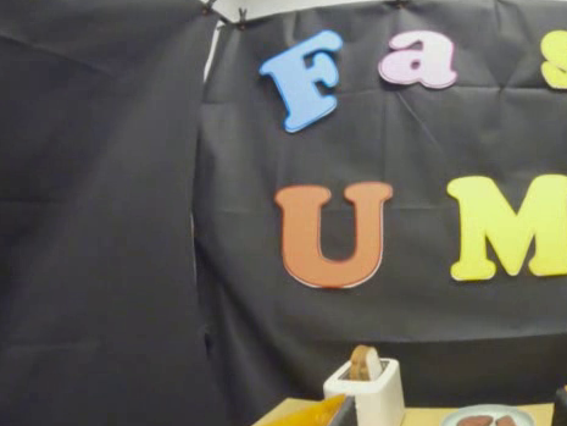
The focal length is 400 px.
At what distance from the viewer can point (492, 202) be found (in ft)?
2.945

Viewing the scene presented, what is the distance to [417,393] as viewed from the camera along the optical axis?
85.1 centimetres

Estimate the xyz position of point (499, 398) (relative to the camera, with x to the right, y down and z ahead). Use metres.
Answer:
(0.486, 0.528, 0.770)

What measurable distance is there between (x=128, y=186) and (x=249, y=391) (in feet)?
2.353

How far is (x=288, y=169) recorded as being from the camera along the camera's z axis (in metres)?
1.143

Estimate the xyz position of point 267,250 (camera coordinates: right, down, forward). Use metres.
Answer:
(-0.046, 0.116, 1.104)

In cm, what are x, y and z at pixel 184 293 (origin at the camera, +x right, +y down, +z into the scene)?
(-29.5, 24.5, 110.3)

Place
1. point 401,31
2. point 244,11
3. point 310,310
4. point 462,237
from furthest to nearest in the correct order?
point 244,11
point 401,31
point 310,310
point 462,237

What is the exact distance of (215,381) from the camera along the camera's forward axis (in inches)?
42.81

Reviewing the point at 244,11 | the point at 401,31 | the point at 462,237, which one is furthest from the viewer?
the point at 244,11

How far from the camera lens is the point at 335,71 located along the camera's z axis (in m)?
1.177

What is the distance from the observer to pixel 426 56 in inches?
42.50

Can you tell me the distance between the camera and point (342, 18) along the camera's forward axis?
4.069 ft

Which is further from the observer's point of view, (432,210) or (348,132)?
(348,132)

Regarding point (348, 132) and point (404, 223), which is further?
point (348, 132)

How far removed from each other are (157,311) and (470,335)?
811 mm

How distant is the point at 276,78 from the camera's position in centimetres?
125.4

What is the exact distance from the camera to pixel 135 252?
3.335ft

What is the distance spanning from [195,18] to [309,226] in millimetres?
980

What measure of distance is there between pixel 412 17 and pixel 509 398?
1348mm

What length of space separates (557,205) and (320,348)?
75.1 centimetres

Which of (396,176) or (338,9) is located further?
(338,9)

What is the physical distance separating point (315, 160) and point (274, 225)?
23.1cm
